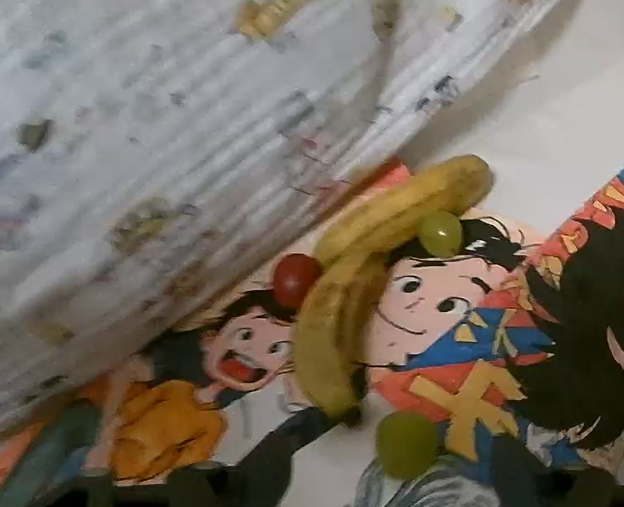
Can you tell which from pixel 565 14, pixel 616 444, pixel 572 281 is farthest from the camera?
pixel 565 14

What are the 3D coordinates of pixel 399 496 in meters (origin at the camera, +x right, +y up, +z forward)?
(0.033, -0.094, 0.184)

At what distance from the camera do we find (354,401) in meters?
0.215

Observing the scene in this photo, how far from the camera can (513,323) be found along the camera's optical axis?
0.759 ft

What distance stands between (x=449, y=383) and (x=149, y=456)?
16.0 centimetres

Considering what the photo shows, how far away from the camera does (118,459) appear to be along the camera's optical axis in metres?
0.255

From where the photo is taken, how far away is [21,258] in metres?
0.240

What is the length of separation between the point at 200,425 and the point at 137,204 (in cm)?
11.9

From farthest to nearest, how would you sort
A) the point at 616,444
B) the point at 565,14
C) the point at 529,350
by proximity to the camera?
the point at 565,14 > the point at 529,350 > the point at 616,444

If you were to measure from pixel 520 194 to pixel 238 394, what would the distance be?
21.0cm

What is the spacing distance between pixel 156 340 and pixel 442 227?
18.9cm

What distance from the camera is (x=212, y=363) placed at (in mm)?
290

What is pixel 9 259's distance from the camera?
237mm

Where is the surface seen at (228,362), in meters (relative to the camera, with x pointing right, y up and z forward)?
(-0.048, -0.061, 0.287)

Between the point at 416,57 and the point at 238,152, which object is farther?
the point at 416,57

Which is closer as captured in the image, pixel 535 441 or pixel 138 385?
pixel 535 441

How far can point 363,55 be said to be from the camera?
0.286m

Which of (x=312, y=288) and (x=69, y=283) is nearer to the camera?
(x=69, y=283)

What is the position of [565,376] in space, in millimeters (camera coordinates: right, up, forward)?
(108, -51, 197)

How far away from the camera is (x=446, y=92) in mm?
327

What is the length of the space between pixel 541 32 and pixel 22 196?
39.8 cm

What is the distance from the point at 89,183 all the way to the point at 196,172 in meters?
0.057

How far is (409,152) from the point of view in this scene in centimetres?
35.8
